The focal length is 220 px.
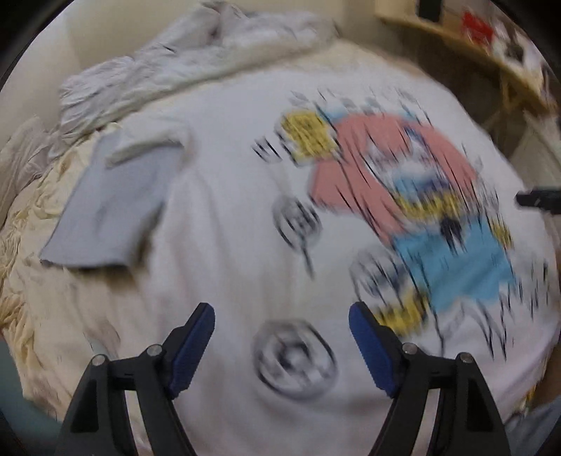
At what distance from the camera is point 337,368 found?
14.0 cm

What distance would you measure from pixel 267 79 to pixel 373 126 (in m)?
0.273

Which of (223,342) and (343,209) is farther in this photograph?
(343,209)

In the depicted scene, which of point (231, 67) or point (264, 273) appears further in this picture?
point (231, 67)

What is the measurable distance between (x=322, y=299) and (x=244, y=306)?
0.064 m

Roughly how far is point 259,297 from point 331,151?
192 millimetres

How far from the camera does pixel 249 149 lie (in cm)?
25.8

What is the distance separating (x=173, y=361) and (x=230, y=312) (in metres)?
0.102

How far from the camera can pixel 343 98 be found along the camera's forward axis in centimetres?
31.4

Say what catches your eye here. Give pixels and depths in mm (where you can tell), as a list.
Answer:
- white printed T-shirt [224,218]: 208 mm
- crumpled bedding [196,59]

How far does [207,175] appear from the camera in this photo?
24.3cm

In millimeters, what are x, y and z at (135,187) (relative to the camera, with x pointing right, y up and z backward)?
(-212, 77, -254)

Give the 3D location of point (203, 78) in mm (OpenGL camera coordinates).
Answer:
(-216, 449, -443)

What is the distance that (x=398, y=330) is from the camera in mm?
149

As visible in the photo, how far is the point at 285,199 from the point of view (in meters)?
0.215

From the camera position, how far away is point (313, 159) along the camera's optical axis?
24.3cm

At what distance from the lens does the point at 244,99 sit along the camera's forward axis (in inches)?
13.23

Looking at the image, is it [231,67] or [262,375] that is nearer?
[262,375]
